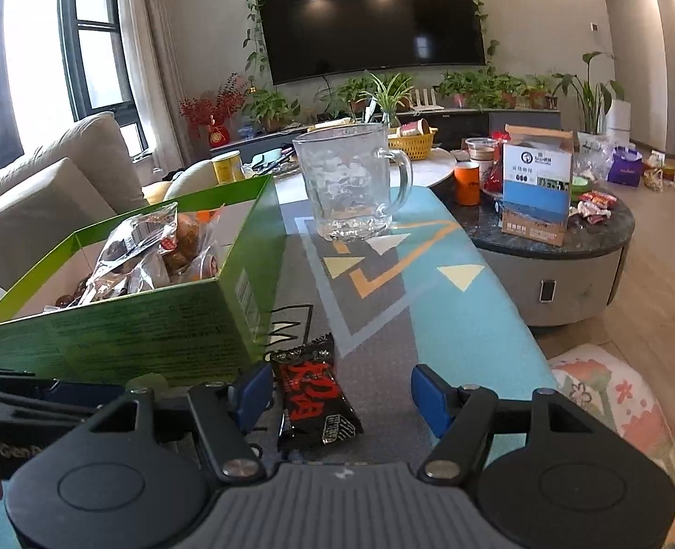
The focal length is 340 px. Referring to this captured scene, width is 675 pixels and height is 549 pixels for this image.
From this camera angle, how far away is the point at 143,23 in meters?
1.627

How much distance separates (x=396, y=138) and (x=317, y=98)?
1705mm

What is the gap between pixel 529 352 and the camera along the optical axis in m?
0.166

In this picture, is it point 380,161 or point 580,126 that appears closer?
point 380,161

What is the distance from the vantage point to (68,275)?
32.0 centimetres

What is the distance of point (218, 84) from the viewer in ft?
7.152

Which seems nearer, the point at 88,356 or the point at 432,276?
the point at 88,356

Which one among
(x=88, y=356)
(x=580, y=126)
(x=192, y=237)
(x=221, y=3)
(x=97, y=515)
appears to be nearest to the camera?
(x=97, y=515)

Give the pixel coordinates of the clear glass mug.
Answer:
[352, 183]

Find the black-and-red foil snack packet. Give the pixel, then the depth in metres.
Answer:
[316,392], 0.158 metres

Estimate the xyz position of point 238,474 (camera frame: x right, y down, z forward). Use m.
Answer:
(-0.018, 0.036, 0.052)

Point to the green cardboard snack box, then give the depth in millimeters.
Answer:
(153, 331), 165 millimeters

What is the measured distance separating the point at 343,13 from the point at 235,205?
7.827 feet

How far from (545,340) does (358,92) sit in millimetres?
2039

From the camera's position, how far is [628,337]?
0.732 metres

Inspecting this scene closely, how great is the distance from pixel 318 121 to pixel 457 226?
2.286 meters

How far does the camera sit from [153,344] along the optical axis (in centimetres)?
17.0

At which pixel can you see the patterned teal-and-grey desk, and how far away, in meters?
(473, 312), 0.206 meters

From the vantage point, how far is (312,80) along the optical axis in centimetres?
222.5

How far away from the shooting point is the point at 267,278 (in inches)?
9.62

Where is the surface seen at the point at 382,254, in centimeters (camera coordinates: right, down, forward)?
(3.8, -1.7, 28.9)
